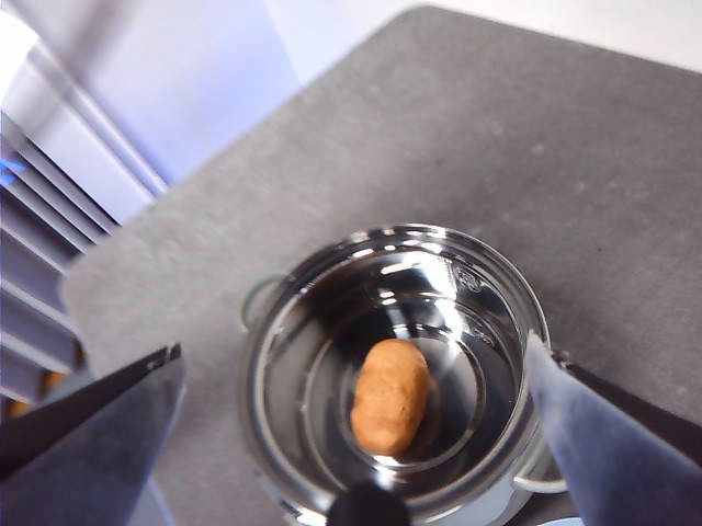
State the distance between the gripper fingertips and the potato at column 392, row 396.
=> Something like 25.5 centimeters.
